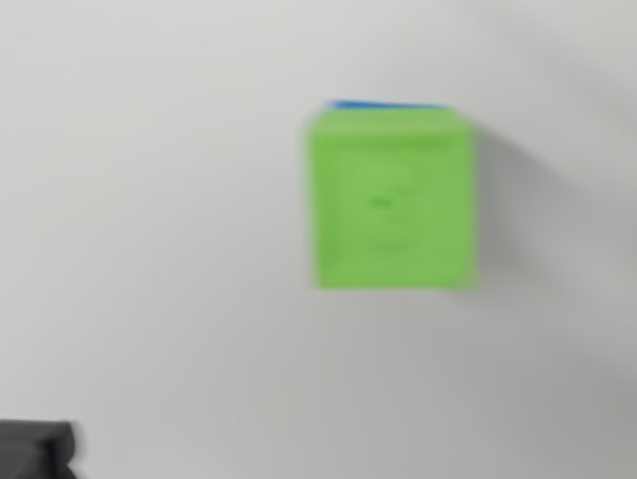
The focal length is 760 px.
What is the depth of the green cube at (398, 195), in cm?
24.7
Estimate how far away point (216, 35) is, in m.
0.332
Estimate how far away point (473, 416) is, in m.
0.382
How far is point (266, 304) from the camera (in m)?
0.366
